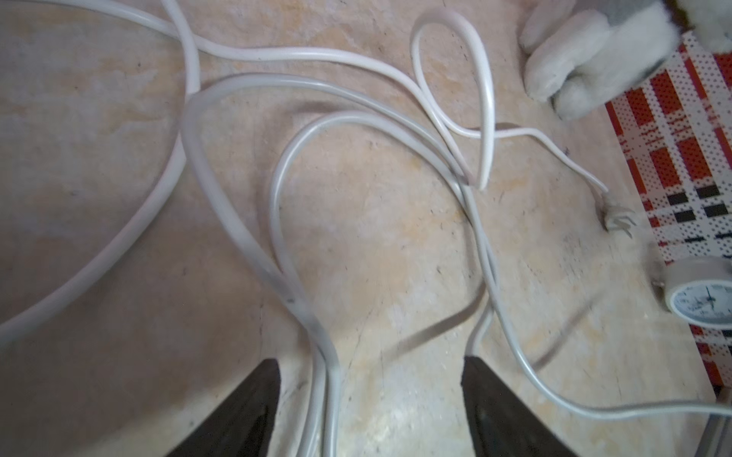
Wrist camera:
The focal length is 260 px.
Prompt: Distance from camera: which is greater, point (147, 359) or point (517, 206)?
Response: Point (517, 206)

Prompt: Point (395, 255) is how far from the camera, in m?
Response: 0.192 metres

Prompt: Tell me the distance from the camera to point (363, 290). Use m.
Response: 0.175 metres

